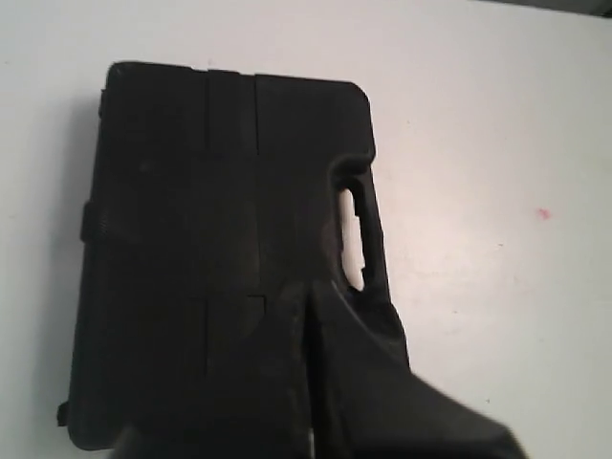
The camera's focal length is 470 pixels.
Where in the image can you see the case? (x=210, y=201)
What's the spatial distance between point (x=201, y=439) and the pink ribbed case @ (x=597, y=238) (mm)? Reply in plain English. I don't see any pink ribbed case in this image.
